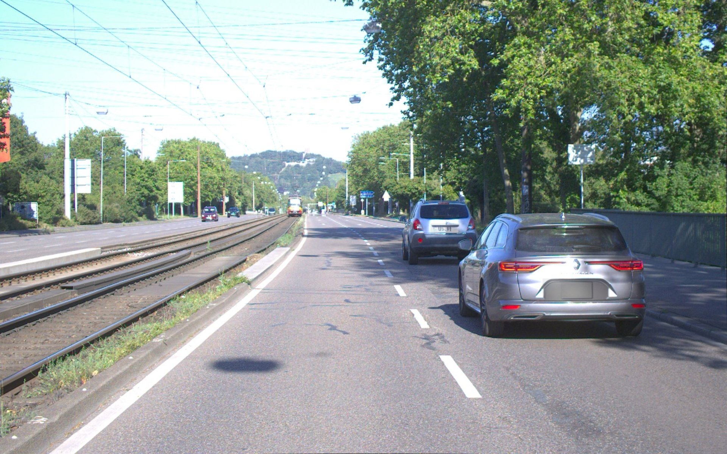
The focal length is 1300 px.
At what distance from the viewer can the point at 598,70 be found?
138 feet

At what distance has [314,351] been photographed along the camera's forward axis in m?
13.6

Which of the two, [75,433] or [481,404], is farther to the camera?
[481,404]

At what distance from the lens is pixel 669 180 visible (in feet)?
155

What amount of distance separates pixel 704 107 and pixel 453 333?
30.8 meters

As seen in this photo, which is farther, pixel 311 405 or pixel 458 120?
pixel 458 120

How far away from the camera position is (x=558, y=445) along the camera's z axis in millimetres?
8404

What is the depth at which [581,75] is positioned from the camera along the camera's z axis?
42774 mm

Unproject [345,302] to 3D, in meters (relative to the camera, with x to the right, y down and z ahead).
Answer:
(-0.25, 1.25, 20.31)

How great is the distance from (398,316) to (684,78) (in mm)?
29292

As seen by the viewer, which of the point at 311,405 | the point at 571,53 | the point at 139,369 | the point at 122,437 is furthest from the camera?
the point at 571,53

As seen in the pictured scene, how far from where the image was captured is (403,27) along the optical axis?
51.8 meters

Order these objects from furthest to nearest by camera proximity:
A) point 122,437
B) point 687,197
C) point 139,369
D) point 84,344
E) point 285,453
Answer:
1. point 687,197
2. point 84,344
3. point 139,369
4. point 122,437
5. point 285,453

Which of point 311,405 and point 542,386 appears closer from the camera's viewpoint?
point 311,405

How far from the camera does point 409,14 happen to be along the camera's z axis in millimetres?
51804

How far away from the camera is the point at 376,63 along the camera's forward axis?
169 feet

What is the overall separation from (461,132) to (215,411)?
64.9 m

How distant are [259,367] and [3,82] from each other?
56.4 metres

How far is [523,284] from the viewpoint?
13696 millimetres

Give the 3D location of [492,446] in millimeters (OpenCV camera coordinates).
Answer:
(847, 1433, 8352)

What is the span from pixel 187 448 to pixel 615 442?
280 cm

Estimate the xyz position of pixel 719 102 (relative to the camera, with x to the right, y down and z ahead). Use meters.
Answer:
(11.95, -3.98, 43.27)

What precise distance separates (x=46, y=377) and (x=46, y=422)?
3.22m
